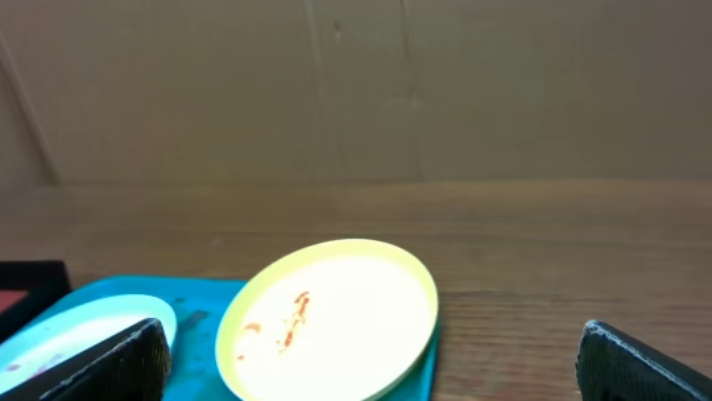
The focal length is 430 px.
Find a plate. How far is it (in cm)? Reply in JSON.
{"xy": [326, 327], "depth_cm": 36.8}
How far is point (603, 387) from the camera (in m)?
0.085
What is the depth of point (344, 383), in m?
0.313
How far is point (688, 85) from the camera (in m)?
0.504
